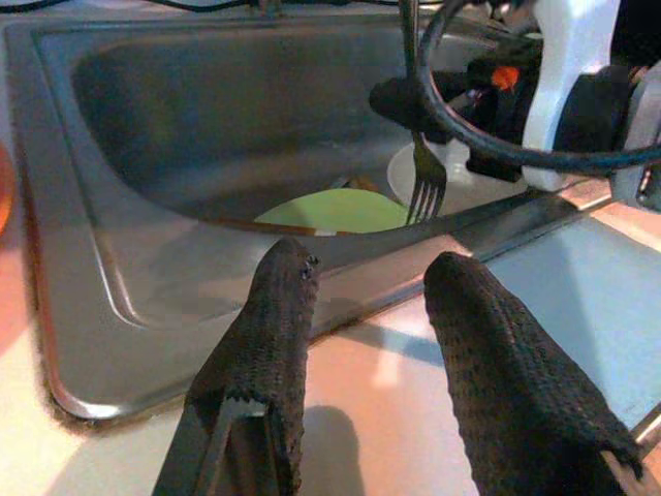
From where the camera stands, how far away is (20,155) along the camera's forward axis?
0.20 metres

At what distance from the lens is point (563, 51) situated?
146 mm

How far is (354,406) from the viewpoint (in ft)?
0.37

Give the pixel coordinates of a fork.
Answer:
[425,181]

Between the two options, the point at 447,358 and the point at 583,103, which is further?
the point at 583,103

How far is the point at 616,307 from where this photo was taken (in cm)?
15.2

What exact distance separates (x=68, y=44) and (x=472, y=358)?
38.5 centimetres

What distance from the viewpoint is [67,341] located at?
114 mm

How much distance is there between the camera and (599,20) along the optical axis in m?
0.15

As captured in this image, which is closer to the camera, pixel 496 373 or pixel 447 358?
pixel 496 373

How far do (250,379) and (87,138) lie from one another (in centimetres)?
20.5

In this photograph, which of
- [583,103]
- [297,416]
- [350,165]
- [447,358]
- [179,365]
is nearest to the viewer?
[297,416]

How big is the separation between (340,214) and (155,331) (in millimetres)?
347

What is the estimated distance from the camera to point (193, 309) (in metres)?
0.13

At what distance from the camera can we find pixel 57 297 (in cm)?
12.6

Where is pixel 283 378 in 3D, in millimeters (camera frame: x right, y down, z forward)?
(-7, 19, 63)

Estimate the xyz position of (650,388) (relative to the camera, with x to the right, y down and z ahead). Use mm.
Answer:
(99, 42, 128)

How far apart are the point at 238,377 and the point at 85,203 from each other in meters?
0.14
